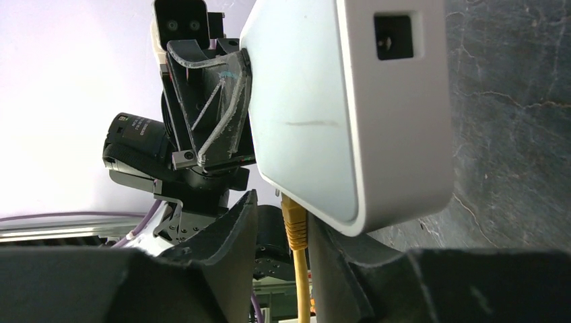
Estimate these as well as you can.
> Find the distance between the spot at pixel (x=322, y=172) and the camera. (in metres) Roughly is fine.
0.07 metres
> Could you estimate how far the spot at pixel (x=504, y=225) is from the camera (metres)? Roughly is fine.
0.11 metres
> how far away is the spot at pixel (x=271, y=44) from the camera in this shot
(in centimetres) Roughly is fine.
10 centimetres
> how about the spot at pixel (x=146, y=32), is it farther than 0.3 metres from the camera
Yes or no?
Yes
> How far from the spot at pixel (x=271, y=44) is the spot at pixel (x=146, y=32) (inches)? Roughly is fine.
20 inches
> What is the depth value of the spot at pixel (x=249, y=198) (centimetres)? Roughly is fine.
13 centimetres
